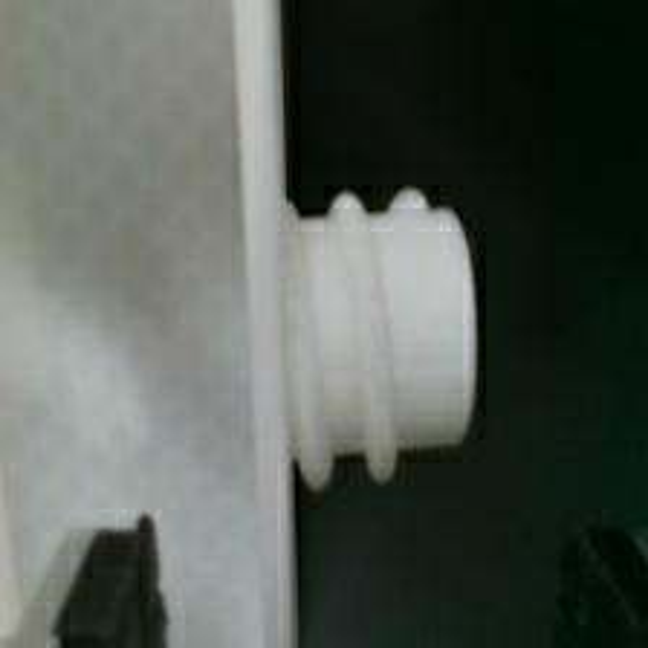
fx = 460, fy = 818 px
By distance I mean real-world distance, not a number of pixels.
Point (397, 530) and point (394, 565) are 5 mm apart.
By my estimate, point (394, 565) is 113 mm from the camera.
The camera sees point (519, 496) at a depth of 112 mm.
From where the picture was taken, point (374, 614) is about 115 mm away.
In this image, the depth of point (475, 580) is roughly 116 mm.
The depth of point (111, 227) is 91 mm.
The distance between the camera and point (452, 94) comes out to 93 mm.
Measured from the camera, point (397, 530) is 111 mm away.
